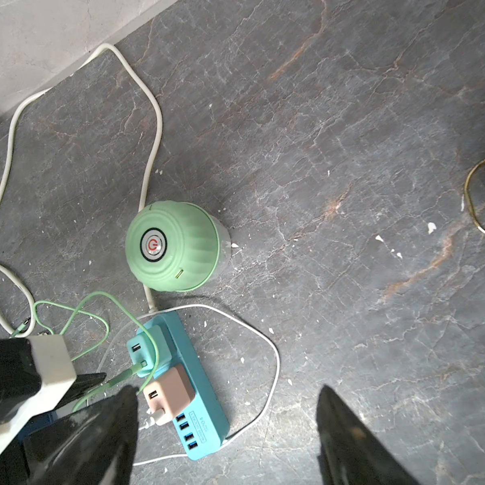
Estimate the sideways and vertical offset of the teal adapter near 202,427 from the gripper's line of sight. Answer in millimeters. Number only. Use signs: + is right and up.
[-33, -226]
